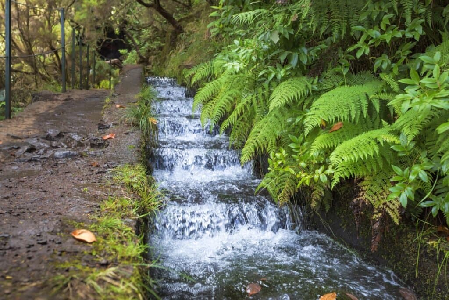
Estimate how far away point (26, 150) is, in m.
4.05
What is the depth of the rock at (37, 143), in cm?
435.2
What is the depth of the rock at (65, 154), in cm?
395.7
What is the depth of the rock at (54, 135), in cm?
471.5
